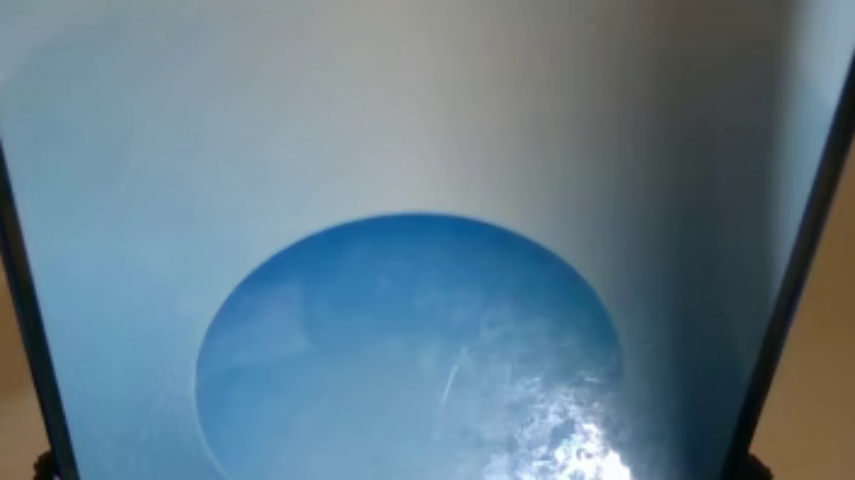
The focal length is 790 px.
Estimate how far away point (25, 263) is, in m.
0.072
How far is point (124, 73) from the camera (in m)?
0.065
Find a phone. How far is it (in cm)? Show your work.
Location: (415, 122)
Edge pixels: (5, 265), (797, 291)
Size in the image = √((797 - 5)² + (291 - 265)²) = 792 px
Actual size ≈ 7.4 cm
Distance = focal length · actual size / size in the image = 790 · 7.4 / 792 = 7.4 cm
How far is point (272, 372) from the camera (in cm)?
7.7
